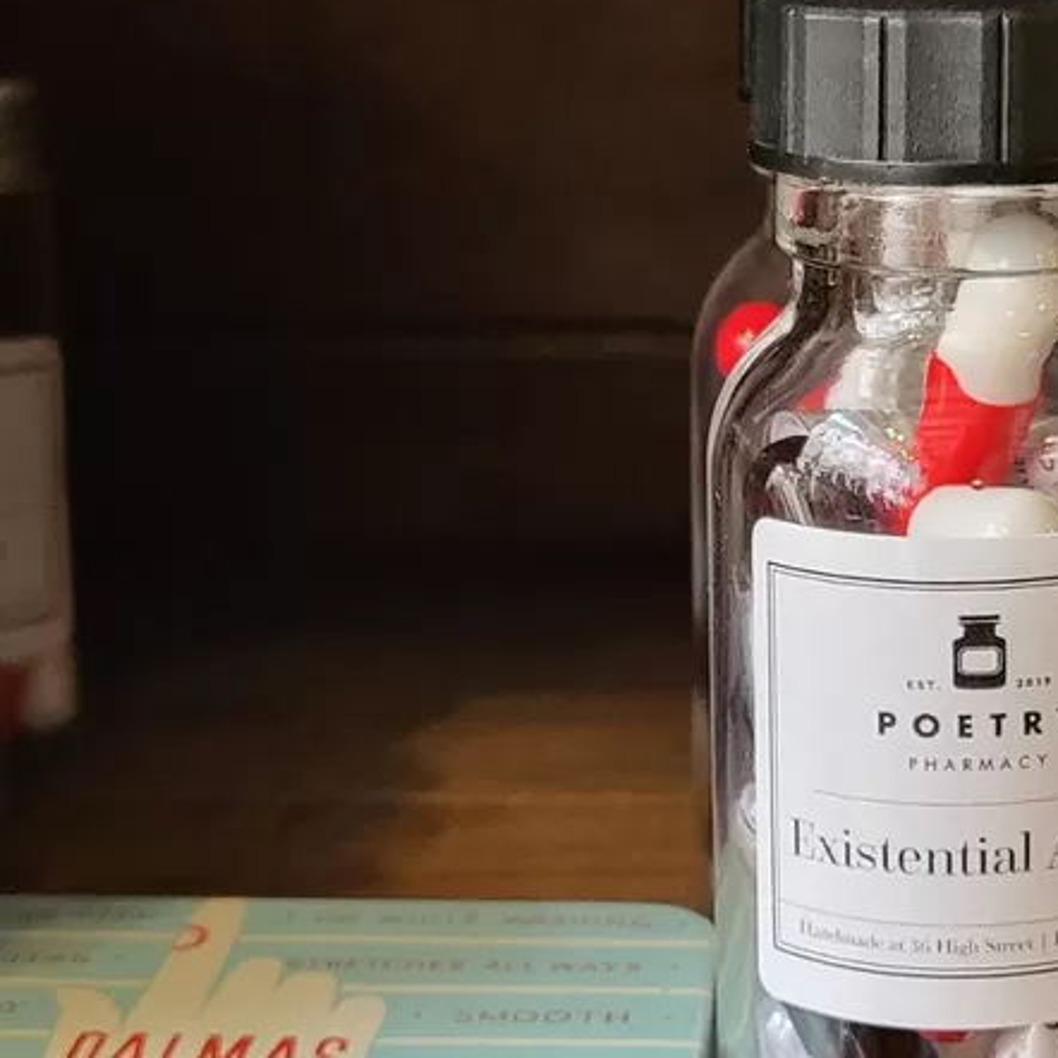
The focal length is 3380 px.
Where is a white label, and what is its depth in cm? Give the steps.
Position in the image: (968, 769)
Endpoints: (944, 1028), (992, 539)
Apparent size = sqrt((992 - 944)^2 + (1028 - 539)^2) = 491 px
Real size ≈ 3.9 cm
Depth = focal length * real size / apparent size = 3380 * 3.9 / 491 = 26.8 cm
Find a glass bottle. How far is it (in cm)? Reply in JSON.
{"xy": [958, 652], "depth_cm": 26.3}
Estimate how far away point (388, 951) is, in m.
0.308
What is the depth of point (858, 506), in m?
0.271
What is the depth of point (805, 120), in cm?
26.0
